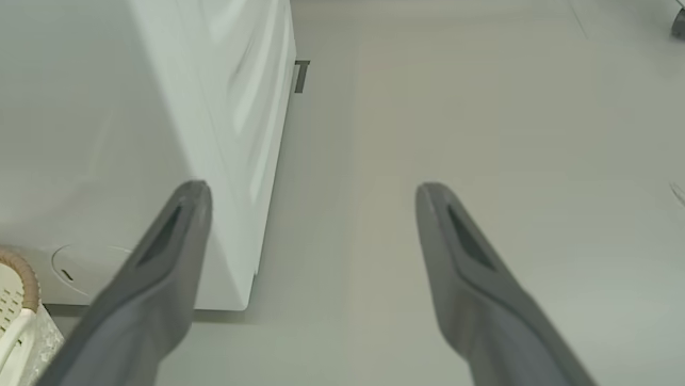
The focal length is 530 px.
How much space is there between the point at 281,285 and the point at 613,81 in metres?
0.519

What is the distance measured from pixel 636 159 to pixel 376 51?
1.189 ft

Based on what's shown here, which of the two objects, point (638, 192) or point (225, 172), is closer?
point (225, 172)

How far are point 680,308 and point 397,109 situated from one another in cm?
36.3

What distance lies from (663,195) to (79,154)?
576mm

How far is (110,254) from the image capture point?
403 millimetres

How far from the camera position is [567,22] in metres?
0.808

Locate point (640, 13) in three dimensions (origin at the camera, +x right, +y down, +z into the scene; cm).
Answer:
(45.5, -27.6, 82.2)

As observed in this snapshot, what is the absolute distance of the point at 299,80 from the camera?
732 mm

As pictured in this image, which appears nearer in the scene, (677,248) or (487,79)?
(677,248)

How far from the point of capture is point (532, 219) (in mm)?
573

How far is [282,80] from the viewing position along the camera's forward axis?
25.04 inches

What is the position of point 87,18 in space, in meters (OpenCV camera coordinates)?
(-0.126, -0.086, 0.242)

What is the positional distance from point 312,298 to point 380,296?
0.065 meters

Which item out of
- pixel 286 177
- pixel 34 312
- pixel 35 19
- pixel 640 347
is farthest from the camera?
pixel 286 177

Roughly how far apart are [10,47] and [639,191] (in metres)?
0.603

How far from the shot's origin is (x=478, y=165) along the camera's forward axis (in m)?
0.623

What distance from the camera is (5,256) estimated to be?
37.2 cm

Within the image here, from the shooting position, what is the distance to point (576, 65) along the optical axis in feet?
2.430

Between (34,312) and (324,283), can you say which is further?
(324,283)

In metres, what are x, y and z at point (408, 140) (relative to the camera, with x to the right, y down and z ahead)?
(0.079, -0.065, 0.651)

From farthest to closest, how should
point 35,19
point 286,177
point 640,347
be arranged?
1. point 286,177
2. point 640,347
3. point 35,19

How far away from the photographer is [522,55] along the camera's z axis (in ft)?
2.483
